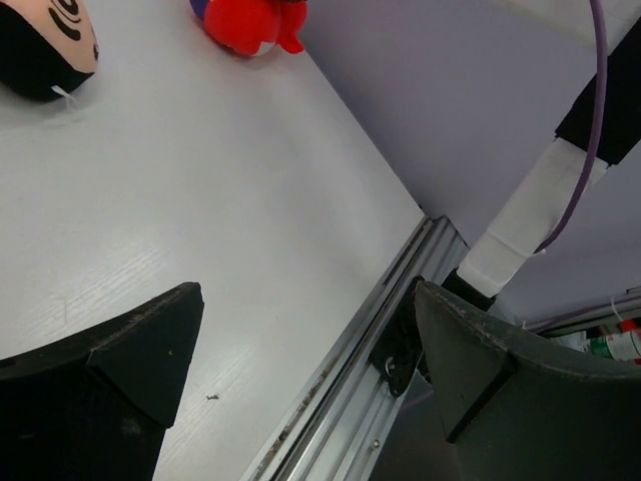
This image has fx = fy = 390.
Question: How far away does the point at <226, 111> sit from the point where this was shot?
Answer: 52.8 cm.

Question: I want to know how far the point at <609, 413> is from the camera.
Answer: 5.1 cm.

Question: which of the point at <186, 61> and the point at <40, 133> does the camera see from farther away
Answer: The point at <186, 61>.

Question: Can you tell how far the point at <279, 239> is from the camera?
Answer: 50.1 cm.

Question: Which would the camera see as farther away: the point at <378, 348> or the point at <185, 441>?
Answer: The point at <378, 348>.

Question: Please give distance of the point at <378, 348> from the point at <609, 413>.
Answer: 49.6 cm.

Question: How far do you reckon the point at <40, 133> is from the point at <279, 239>?
Answer: 26.9 cm.

Question: I'm wondering how far the point at <226, 111> is from the point at <186, 61>.
Answer: 8.2 cm.

